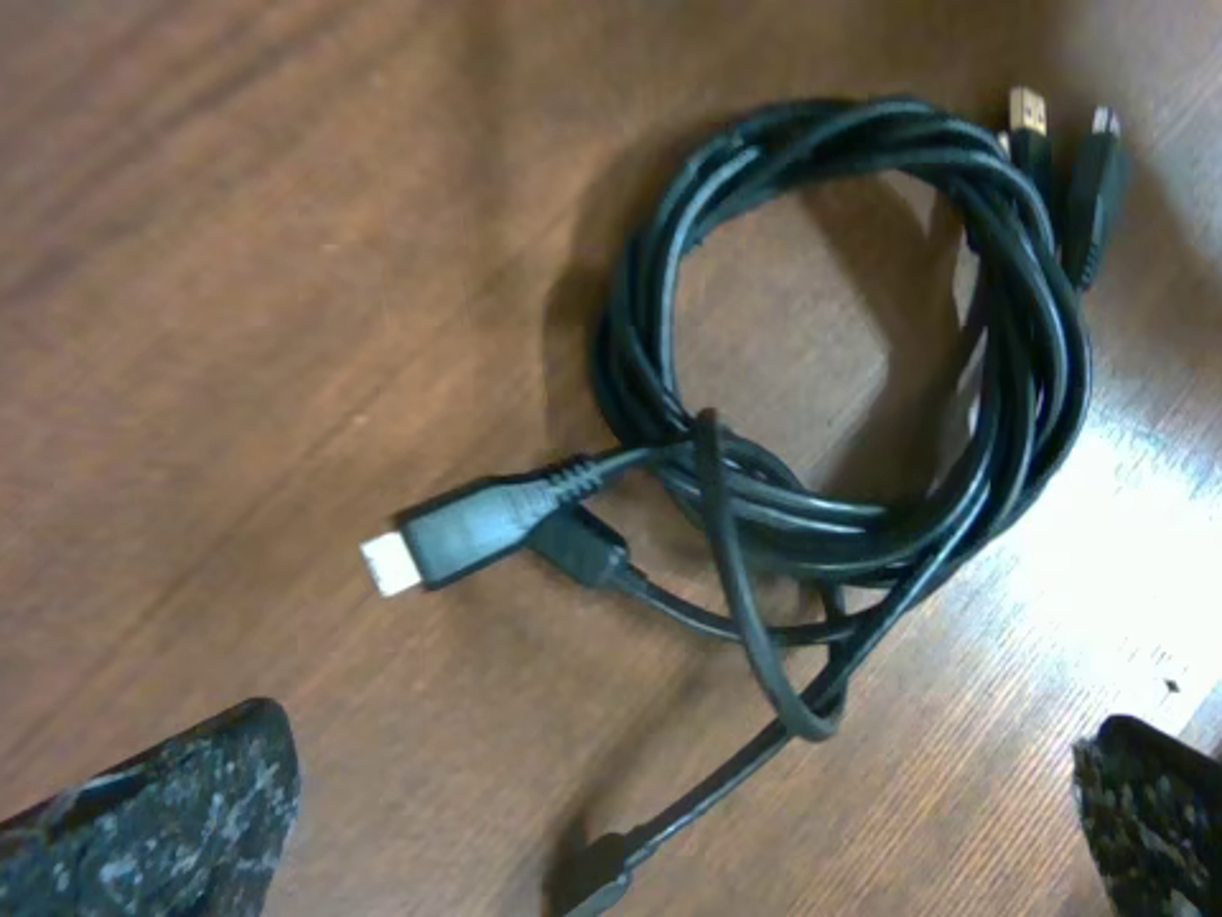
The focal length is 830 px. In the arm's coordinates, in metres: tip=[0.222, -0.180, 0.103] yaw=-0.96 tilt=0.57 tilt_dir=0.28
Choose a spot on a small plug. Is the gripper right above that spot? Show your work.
Small plug: pixel (1098, 187)
Going straight down, the gripper lands at: (608, 627)
Offset right in the picture ≈ 0.131 m
Offset up in the picture ≈ 0.119 m
Picture right, in the arm's axes = (cos(yaw), sin(yaw)) = (cos(-0.96), sin(-0.96)) = (0.574, -0.819)
Picture up, in the arm's axes = (-sin(yaw), cos(yaw)) = (0.819, 0.574)
Move = offset right · picture right + offset up · picture up = 0.131 · (0.574, -0.819) + 0.119 · (0.819, 0.574) = (0.173, -0.039) m
New position = tip + move = (0.222, -0.180) + (0.173, -0.039) = (0.395, -0.219) m
Distance to move = √(0.173² + (-0.039)²) = 0.177 m
Lined up (within 0.02 m)? 0.177 ≥ 0.02, so no
